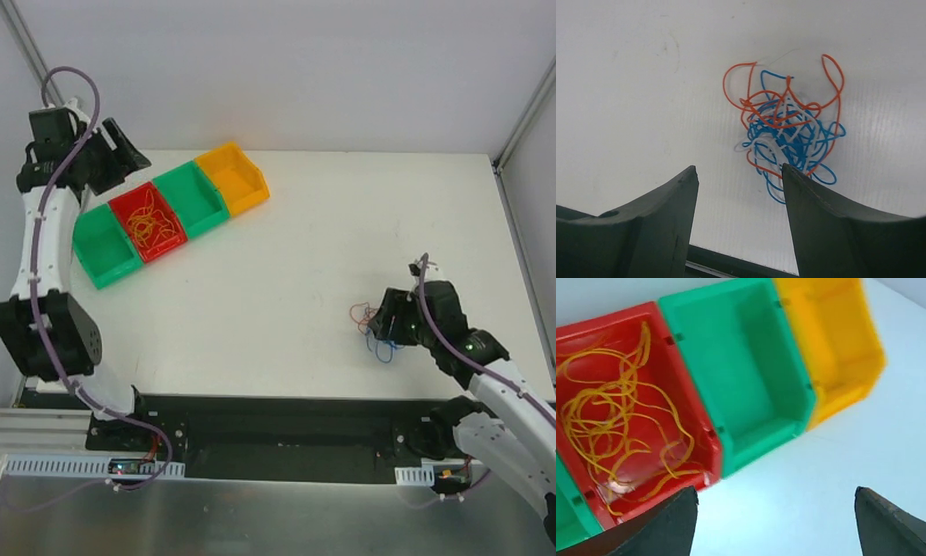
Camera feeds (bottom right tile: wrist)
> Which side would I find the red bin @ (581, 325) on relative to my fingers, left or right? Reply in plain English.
Left, I think.
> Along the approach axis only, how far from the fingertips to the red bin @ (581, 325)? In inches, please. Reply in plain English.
That'd be 6.4 inches.
